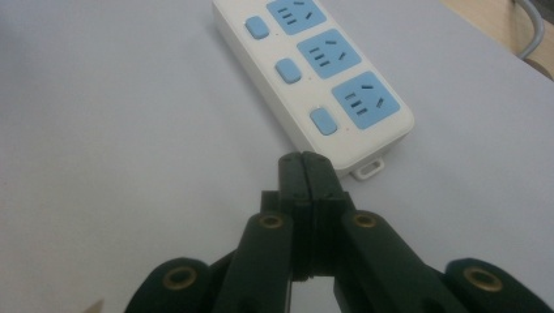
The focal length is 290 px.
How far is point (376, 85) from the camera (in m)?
0.186
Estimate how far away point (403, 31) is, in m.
0.245
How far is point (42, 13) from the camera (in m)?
0.227
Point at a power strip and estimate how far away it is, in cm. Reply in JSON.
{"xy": [342, 114], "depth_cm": 17.8}
